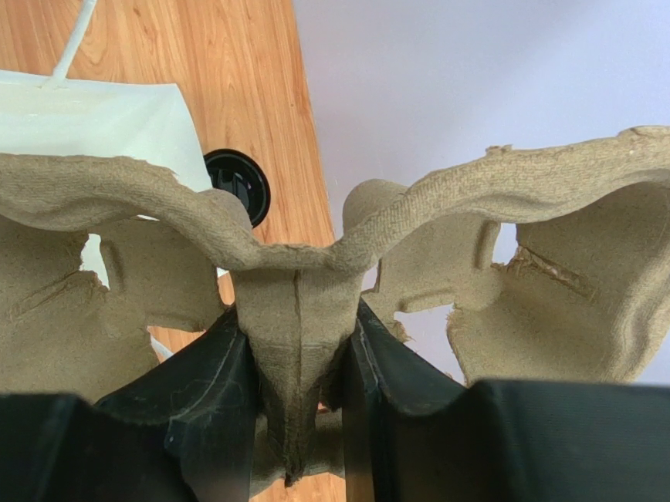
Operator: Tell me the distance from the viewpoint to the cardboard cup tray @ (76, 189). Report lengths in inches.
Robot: 4 in
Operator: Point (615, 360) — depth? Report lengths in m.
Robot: 0.15 m
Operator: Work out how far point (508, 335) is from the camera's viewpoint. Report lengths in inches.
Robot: 6 in
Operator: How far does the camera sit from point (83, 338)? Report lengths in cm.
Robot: 15 cm
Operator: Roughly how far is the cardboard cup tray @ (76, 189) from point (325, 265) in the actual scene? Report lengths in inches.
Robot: 2 in
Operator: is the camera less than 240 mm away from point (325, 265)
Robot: Yep
